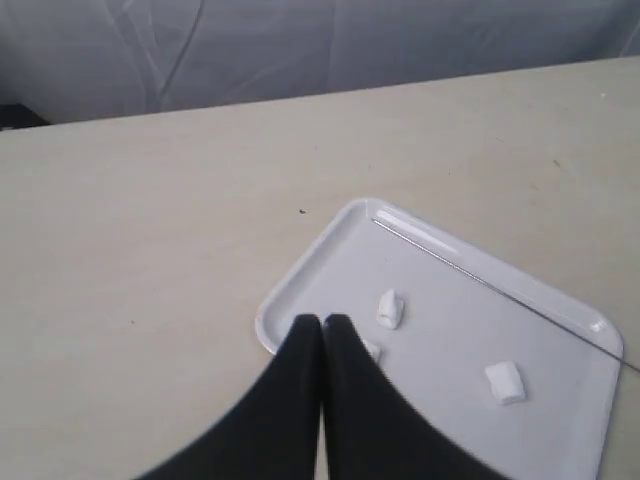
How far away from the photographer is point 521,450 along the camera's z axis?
0.35m

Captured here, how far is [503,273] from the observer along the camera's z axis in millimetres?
448

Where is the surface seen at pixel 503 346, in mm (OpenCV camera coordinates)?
(150, 105, 401)

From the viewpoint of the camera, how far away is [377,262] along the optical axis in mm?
446

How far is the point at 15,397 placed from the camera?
1.101ft

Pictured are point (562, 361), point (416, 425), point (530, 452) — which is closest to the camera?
point (416, 425)

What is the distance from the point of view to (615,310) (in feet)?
1.45

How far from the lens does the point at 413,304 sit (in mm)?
419

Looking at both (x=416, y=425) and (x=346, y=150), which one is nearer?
(x=416, y=425)

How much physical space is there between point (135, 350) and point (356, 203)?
23.6 cm

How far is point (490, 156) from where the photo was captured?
1.872 feet

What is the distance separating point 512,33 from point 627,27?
0.24 meters

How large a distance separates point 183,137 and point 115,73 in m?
0.20

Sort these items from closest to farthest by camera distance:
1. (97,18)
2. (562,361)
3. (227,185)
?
(562,361) → (227,185) → (97,18)

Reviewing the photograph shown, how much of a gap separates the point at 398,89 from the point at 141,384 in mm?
470

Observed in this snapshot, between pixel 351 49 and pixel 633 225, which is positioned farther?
pixel 351 49

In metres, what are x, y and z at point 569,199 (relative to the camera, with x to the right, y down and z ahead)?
(0.270, -0.019, 0.534)

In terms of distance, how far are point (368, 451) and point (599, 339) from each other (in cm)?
42.1

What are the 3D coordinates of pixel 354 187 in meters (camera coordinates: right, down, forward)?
(0.038, -0.031, 0.510)

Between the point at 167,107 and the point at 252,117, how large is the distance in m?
0.20

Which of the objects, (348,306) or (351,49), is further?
(351,49)

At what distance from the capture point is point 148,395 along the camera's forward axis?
1.137 feet

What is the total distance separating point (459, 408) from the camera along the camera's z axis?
363mm
